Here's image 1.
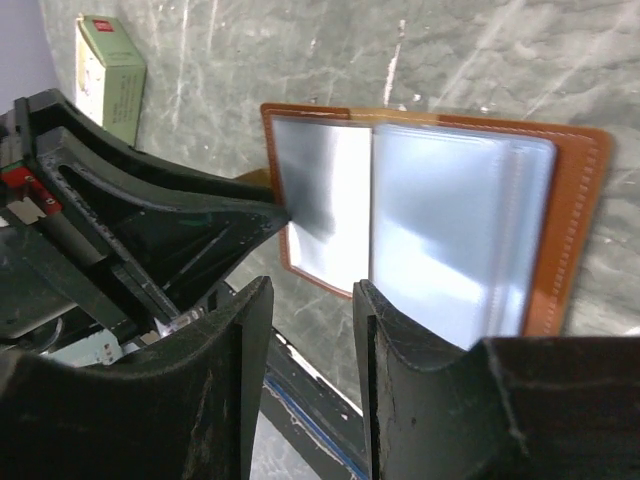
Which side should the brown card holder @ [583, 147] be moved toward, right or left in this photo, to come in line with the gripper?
left

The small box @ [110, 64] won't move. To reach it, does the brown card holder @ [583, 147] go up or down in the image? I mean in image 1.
up

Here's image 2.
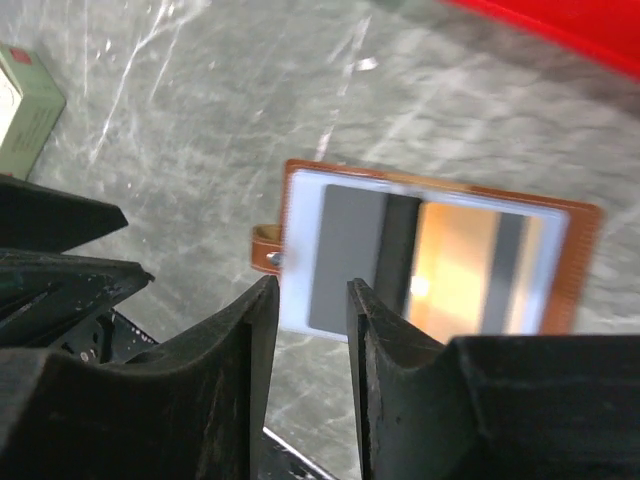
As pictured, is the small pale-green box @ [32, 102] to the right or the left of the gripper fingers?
left

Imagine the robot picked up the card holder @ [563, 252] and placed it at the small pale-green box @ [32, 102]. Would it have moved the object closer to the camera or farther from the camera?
farther

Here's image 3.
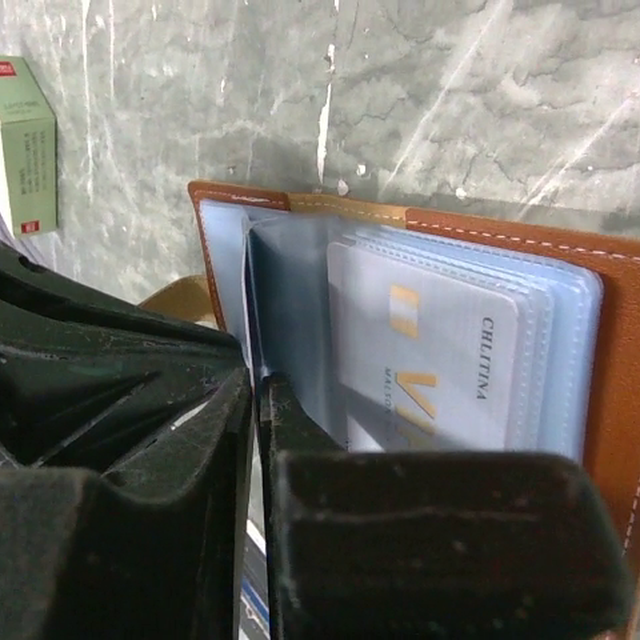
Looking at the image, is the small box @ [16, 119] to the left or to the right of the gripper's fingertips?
left

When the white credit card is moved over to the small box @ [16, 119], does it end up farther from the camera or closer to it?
farther

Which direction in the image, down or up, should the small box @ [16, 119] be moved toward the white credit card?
down

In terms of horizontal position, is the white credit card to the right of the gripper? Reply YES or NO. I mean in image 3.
YES

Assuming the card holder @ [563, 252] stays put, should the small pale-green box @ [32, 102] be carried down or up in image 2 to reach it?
down

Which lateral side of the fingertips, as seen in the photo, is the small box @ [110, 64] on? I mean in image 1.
left

